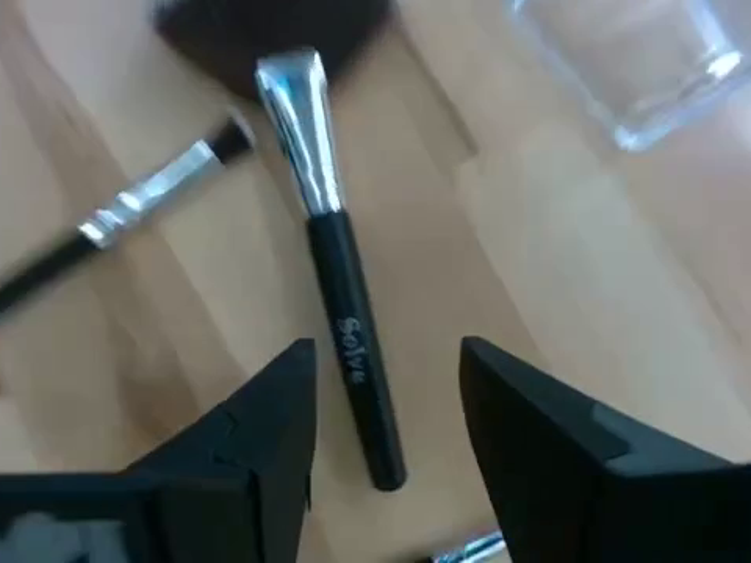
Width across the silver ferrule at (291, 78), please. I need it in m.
Edge to edge, the silver ferrule at (291, 78) spans 0.014 meters.
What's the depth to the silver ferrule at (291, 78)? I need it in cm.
From the viewpoint of this photo, the silver ferrule at (291, 78) is 13.3 centimeters away.
